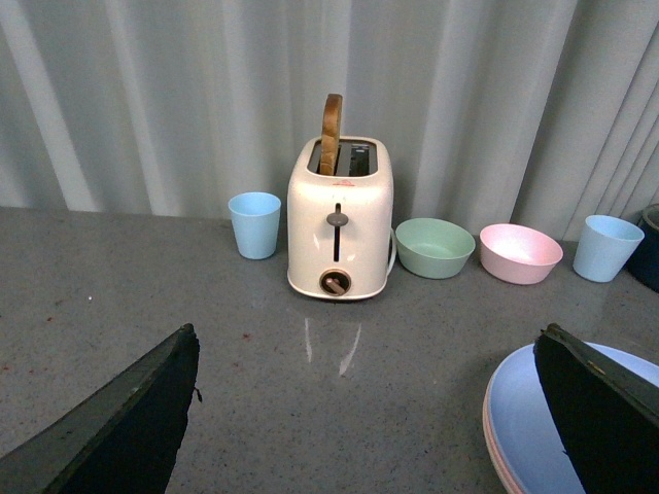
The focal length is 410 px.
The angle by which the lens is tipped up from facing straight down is 59°.
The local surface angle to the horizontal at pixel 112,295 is 0°.
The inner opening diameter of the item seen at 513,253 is 10 cm.
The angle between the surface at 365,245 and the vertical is 1°.
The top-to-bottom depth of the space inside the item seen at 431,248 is 4 cm.
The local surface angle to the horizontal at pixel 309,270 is 89°.
